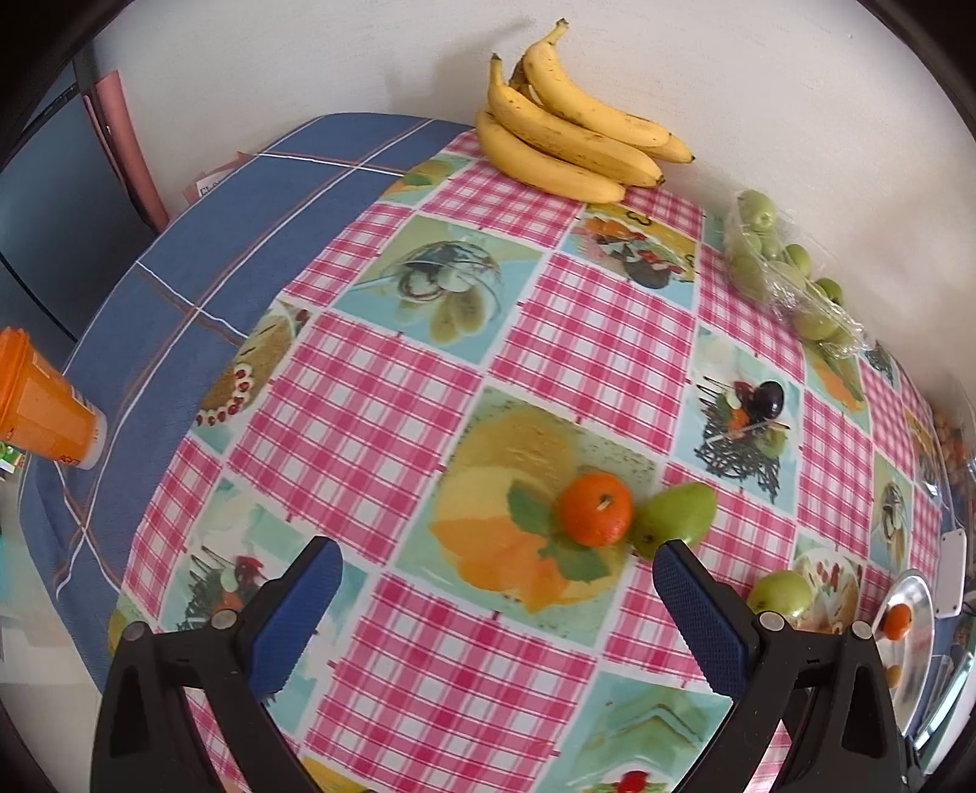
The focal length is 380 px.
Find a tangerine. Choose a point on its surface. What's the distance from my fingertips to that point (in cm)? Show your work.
Where the fingertips would meet: at (493, 527), depth ≈ 13.1 cm
Tangerine: at (595, 509), depth ≈ 17.3 cm
Ahead = object depth − fingertip depth = 17.3 − 13.1 = 4.2 cm
Right of the fingertips ≈ 4.9 cm
Down from the fingertips ≈ 0.4 cm
Total distance = √(ahead² + right² + down²) = √(4.2² + 4.9² + 0.4²) = 6.5 cm
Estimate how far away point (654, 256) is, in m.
0.284
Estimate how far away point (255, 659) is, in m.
0.054
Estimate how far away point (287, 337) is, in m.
0.228
